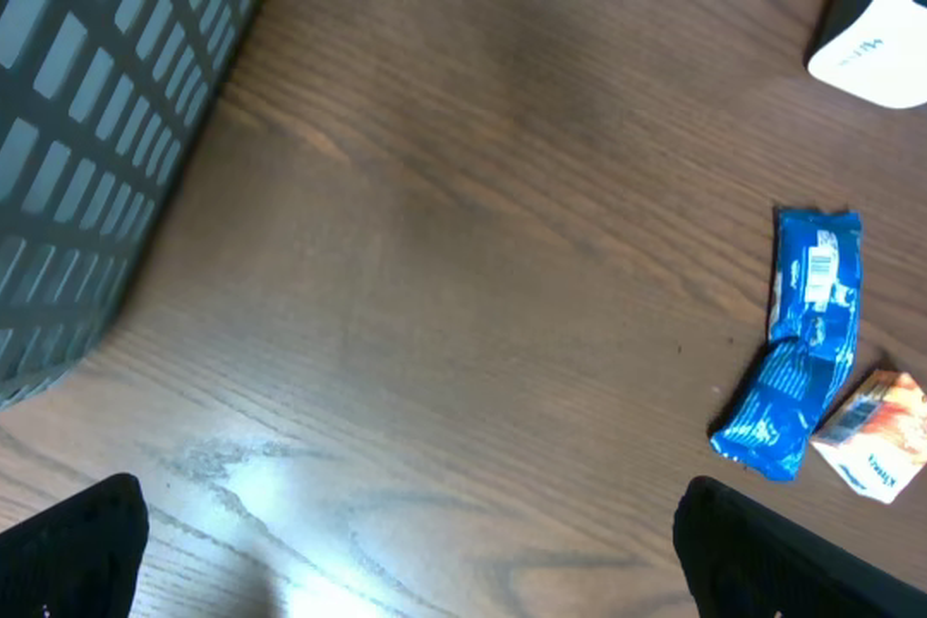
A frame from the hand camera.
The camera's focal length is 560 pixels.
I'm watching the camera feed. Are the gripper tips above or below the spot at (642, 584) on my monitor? Above
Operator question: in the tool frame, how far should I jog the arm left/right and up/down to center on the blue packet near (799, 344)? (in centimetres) Right 26.7 centimetres, down 11.3 centimetres
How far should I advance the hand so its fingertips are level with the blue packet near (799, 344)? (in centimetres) 25.7 centimetres
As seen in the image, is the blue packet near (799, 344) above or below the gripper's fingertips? Above
